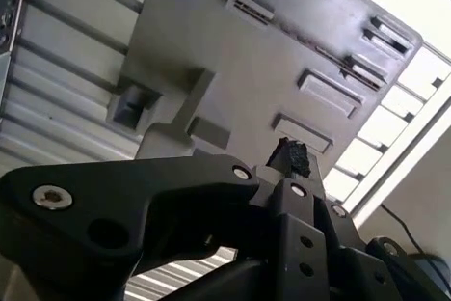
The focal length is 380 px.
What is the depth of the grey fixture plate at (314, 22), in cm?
32.2
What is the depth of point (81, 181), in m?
0.077
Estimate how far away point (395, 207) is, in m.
1.395
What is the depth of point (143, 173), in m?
0.088
